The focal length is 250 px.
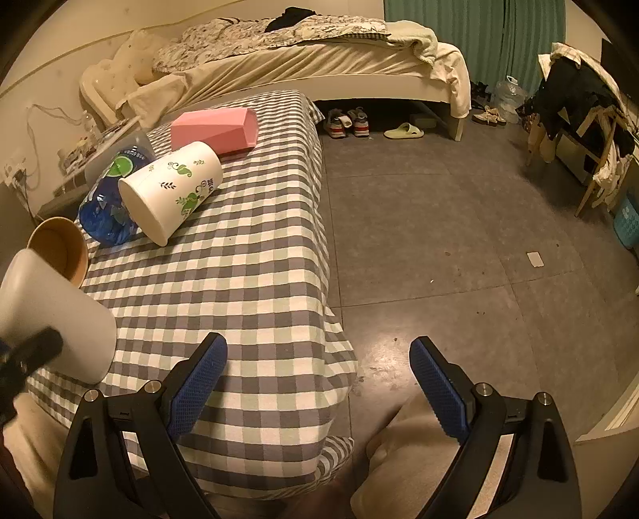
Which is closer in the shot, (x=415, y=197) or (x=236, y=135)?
(x=236, y=135)

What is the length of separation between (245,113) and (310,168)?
98 mm

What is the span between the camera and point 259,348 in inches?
5.14

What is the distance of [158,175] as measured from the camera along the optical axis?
149 mm

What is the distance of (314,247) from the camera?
0.178 m

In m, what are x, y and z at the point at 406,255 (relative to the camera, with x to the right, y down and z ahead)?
(0.288, -0.043, 0.776)

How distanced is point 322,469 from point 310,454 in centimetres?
2.9

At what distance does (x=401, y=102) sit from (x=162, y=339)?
1.887 m

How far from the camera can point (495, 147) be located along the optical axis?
1.161 meters

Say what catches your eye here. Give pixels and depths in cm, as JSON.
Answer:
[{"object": "bed", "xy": [319, 56], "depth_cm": 83.7}]

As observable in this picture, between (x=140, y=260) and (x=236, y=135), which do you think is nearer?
(x=140, y=260)

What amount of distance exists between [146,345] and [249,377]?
0.083m

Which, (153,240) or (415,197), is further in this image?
(415,197)

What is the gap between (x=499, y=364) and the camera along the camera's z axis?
0.539 metres

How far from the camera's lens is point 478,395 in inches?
2.47

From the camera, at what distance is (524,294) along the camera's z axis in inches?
25.13

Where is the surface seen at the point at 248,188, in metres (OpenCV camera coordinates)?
(-0.065, -0.073, 0.212)

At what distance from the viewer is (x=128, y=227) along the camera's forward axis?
189 millimetres
